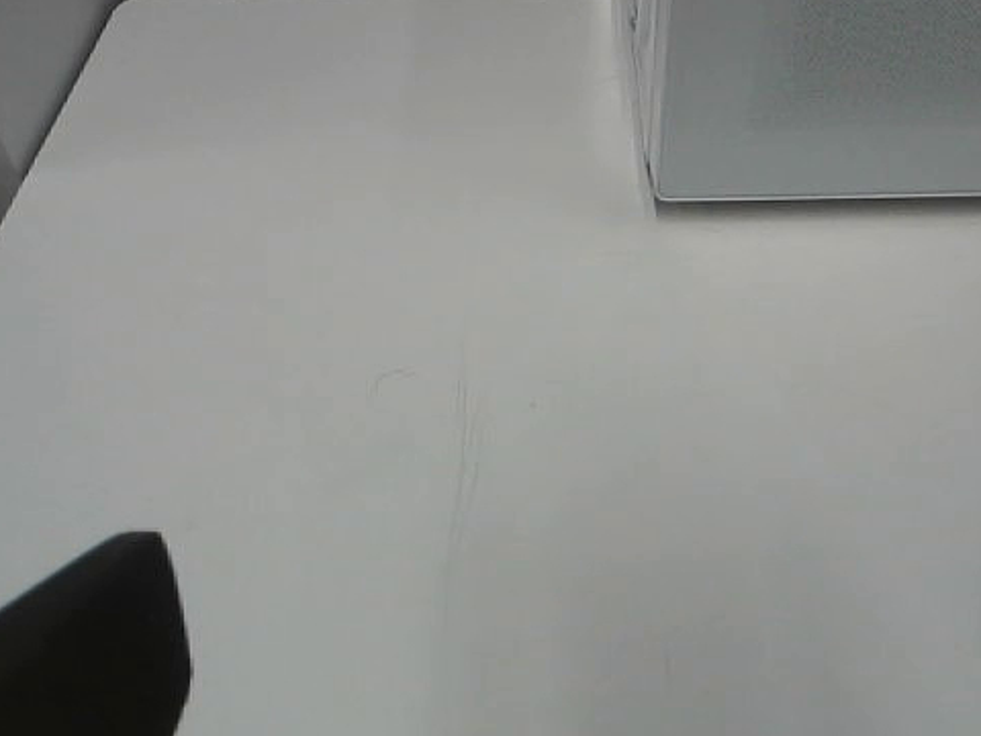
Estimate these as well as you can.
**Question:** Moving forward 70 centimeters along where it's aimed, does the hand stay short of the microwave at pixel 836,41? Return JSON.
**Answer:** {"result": false}

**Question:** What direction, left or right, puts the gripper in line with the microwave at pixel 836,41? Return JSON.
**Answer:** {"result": "right"}

